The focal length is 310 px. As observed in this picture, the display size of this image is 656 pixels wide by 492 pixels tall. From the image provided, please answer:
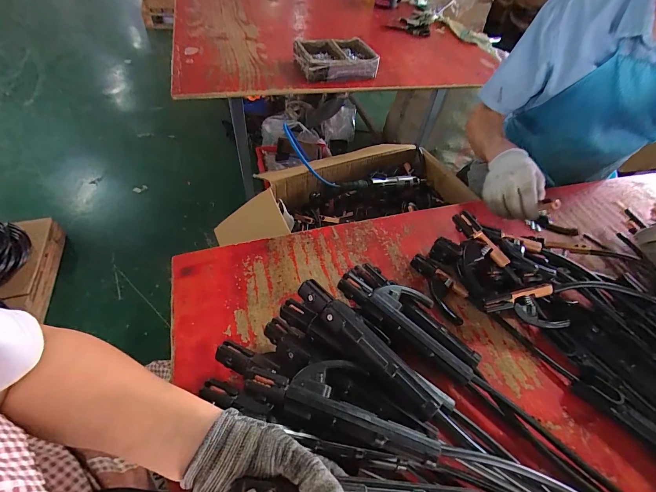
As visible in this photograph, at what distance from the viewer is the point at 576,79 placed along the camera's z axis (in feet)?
1.942

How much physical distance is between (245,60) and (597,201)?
1.136 m

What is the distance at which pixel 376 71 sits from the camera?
96.0cm

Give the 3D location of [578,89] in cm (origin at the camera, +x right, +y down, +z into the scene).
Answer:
(48.3, -30.2, 60.3)

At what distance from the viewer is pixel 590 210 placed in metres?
0.658

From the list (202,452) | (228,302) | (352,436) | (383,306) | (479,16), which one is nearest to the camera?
(202,452)

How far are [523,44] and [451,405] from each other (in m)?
0.676

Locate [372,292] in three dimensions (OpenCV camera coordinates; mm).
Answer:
(59, 62, 414)

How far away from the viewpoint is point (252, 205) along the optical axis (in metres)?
0.779

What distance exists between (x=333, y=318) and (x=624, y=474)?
401 millimetres

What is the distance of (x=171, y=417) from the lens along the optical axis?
257mm

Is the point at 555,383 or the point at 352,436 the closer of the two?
the point at 352,436

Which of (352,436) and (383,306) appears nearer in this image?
(352,436)

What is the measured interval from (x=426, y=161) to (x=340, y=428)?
0.787 m

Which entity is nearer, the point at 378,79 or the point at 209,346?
the point at 209,346

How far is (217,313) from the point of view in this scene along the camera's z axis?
1.574ft

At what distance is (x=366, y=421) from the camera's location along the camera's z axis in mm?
303

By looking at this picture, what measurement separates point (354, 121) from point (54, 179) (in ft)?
5.633

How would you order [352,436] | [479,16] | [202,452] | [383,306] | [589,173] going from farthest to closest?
[479,16], [589,173], [383,306], [352,436], [202,452]

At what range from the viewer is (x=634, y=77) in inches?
22.19

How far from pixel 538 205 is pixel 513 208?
0.038 meters

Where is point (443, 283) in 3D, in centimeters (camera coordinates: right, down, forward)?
(19.5, 6.2, 52.5)

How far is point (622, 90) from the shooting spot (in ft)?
1.921
